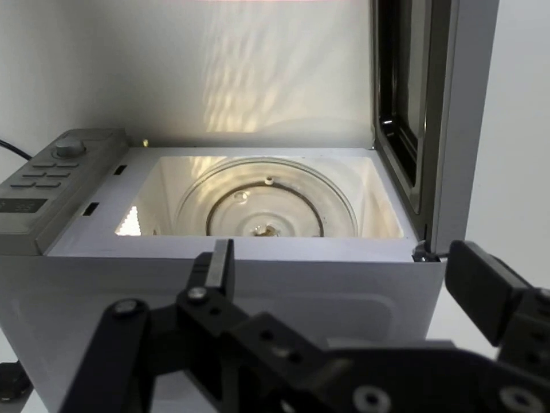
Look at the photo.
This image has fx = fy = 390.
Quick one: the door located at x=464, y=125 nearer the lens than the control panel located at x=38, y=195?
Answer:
yes
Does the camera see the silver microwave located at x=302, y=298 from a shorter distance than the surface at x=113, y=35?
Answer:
yes
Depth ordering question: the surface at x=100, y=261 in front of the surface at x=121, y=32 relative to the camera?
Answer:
yes
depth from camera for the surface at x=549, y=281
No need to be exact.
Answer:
27 inches
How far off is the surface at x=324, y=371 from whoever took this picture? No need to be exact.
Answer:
3 inches
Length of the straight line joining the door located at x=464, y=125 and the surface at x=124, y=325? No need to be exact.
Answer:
10 inches
